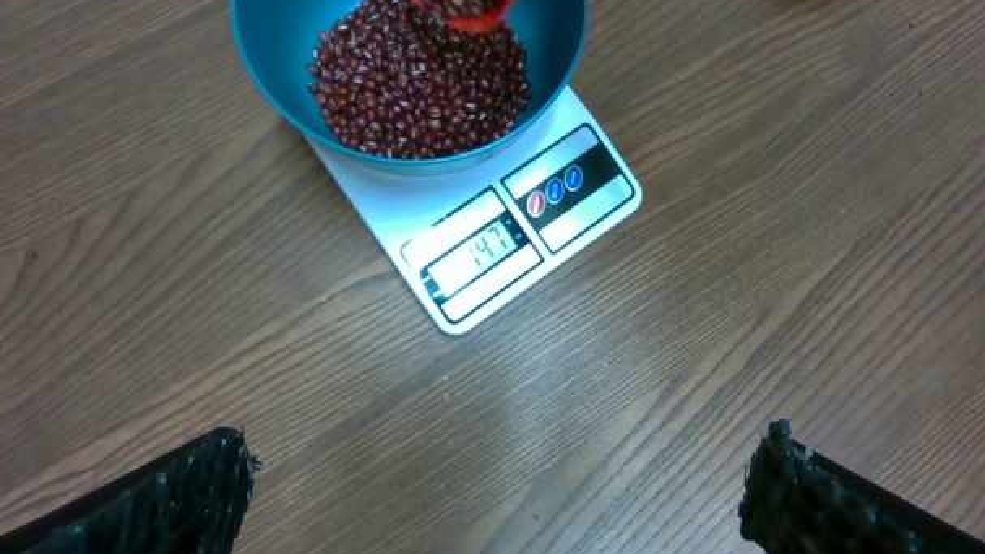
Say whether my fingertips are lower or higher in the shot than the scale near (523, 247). lower
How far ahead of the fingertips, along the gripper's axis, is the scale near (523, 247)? 22.1 centimeters
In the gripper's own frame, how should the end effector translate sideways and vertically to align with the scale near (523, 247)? right: 1.0 centimeters, then down: 5.4 centimeters
